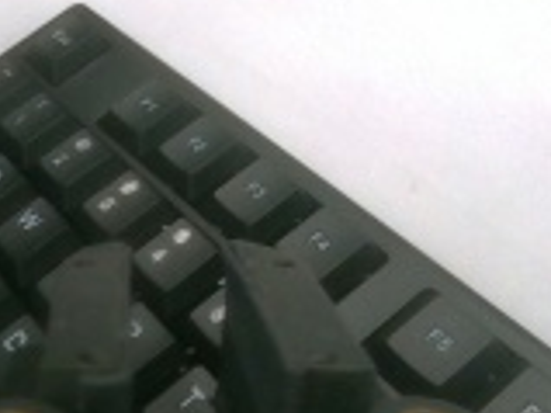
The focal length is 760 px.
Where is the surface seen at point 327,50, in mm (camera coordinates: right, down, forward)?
(13, -43, 221)

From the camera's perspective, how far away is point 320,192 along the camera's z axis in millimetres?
164

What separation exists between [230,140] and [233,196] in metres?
0.016

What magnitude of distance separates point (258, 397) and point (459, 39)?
15.8 cm

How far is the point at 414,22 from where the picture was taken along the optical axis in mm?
225

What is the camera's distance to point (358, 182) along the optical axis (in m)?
0.192

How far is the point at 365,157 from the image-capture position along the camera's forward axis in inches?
7.74

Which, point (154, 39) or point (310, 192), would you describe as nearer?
point (310, 192)

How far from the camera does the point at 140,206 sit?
0.162 m

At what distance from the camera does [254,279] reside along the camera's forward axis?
0.093 metres

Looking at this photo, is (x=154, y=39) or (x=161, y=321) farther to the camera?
(x=154, y=39)

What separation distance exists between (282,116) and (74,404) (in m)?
0.144

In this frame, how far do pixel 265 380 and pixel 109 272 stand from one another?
25 millimetres

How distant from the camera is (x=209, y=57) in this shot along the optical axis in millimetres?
223

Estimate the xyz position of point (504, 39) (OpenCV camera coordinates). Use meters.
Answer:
(0.058, -0.043, 0.219)

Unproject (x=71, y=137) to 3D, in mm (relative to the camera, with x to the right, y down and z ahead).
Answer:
(-49, -17, 179)

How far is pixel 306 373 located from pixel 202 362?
0.071 m

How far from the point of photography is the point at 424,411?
2.96 inches

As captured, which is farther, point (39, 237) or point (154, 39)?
point (154, 39)

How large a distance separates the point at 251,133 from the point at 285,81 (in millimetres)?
44

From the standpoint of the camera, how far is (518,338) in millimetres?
141
